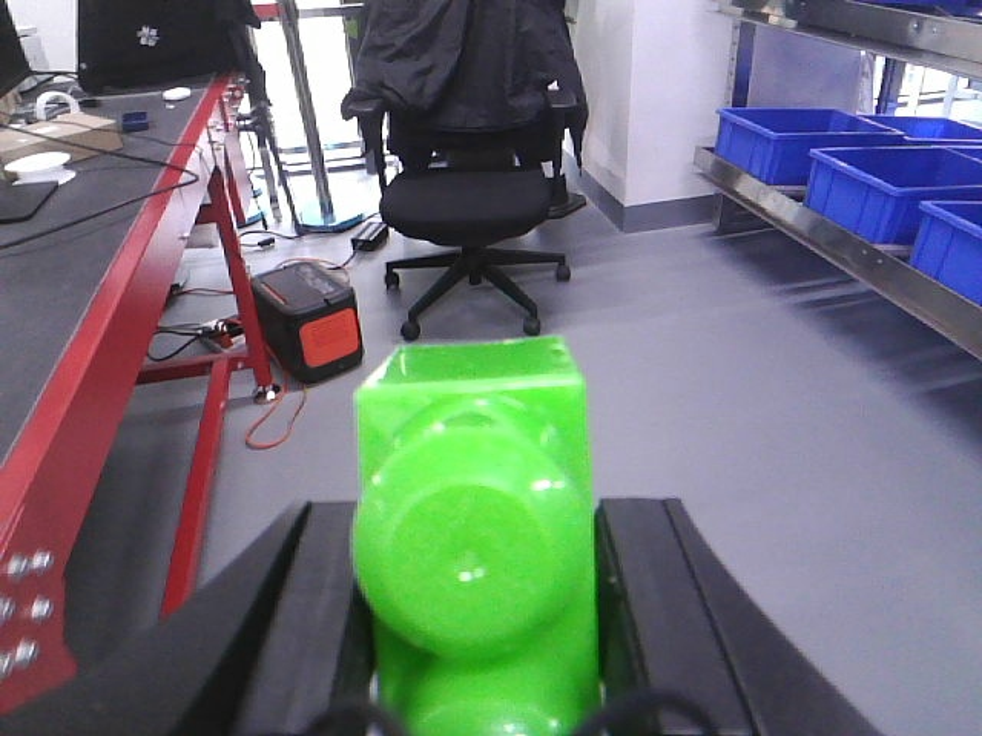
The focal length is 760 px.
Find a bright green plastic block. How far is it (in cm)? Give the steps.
Pixel: (476, 509)
Edges: (353, 542), (592, 535)
Apparent span = √((592 - 353)² + (542 - 535)²) = 239 px
Physical span ≈ 2.9 cm
Depth = focal length × physical span / apparent span = 760 × 2.9 / 239 = 9.2 cm
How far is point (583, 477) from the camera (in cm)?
9.6
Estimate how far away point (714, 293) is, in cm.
247.6
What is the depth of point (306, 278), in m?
2.212
